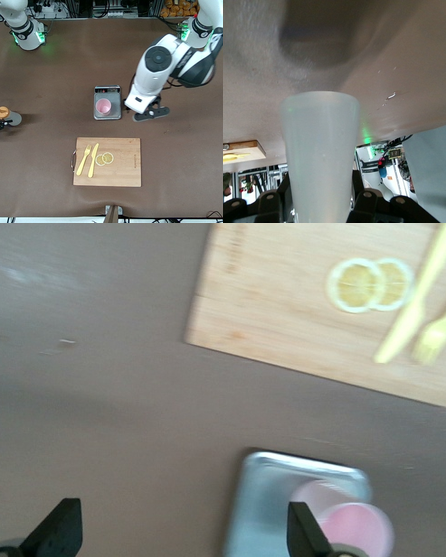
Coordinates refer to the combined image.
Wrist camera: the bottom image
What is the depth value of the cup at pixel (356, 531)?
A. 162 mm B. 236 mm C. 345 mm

C.

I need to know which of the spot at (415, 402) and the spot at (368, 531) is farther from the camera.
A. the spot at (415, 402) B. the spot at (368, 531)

A.

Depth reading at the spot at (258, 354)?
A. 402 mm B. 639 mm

A.

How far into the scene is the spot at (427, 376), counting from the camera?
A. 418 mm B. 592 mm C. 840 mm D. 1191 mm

A.

